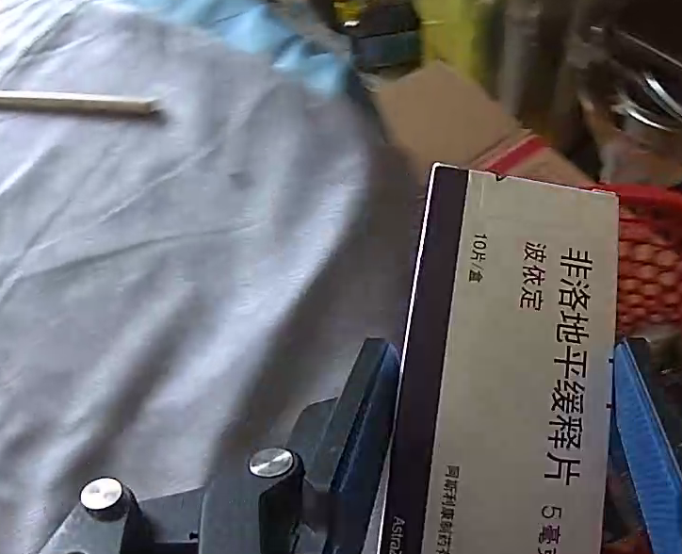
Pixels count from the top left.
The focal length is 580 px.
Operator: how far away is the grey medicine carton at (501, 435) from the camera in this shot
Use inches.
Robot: about 4.0 inches
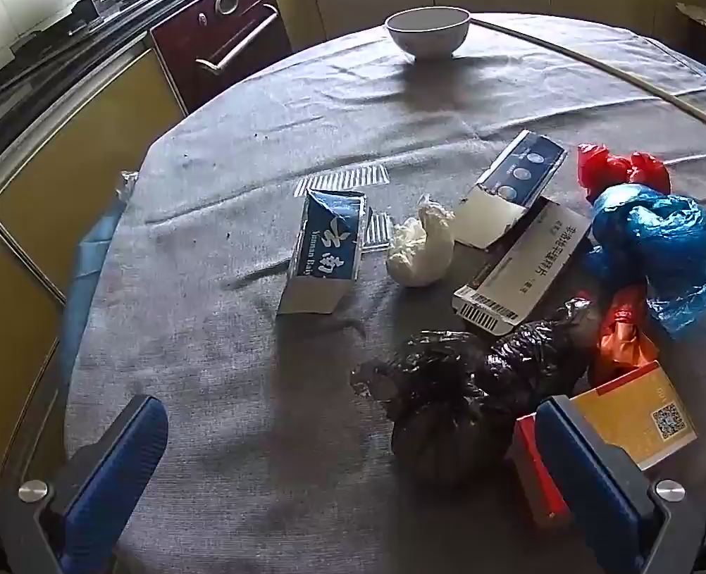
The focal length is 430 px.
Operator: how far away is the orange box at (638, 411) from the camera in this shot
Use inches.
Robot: about 6.3 inches
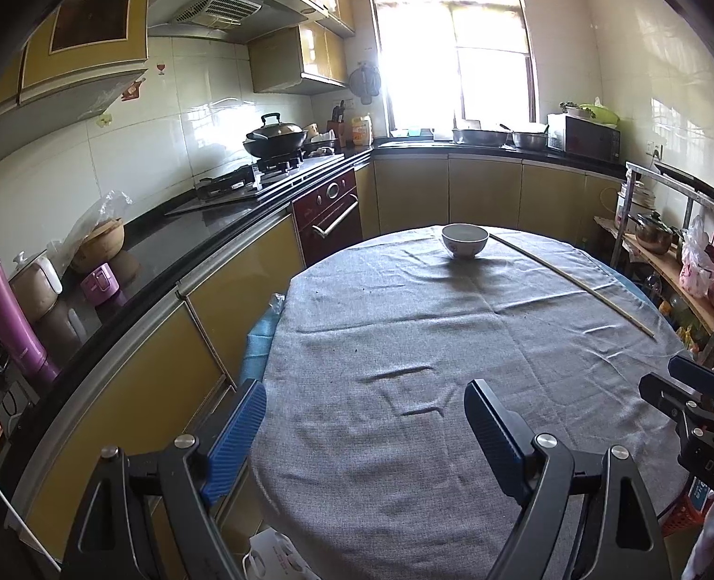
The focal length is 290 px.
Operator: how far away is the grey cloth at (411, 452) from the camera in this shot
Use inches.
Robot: about 11.2 inches
